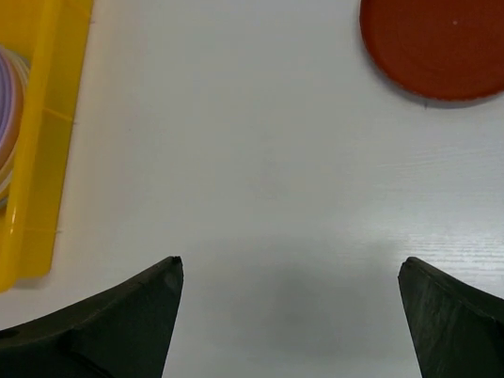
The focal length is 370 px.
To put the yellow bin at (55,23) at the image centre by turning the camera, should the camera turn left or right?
Left.
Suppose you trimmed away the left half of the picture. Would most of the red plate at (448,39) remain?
Yes.
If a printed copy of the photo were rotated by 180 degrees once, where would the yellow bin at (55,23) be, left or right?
Right.
